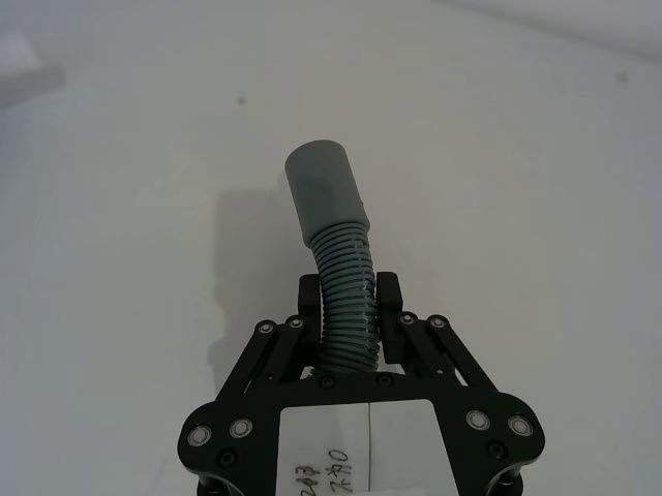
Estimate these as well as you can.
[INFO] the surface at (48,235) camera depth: 8.5 in
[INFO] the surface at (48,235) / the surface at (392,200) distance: 7.4 in
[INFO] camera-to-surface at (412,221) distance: 9.0 in
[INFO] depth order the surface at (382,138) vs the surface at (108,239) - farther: the surface at (382,138)
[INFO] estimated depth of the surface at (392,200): 9.2 in
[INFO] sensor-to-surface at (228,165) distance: 9.5 in
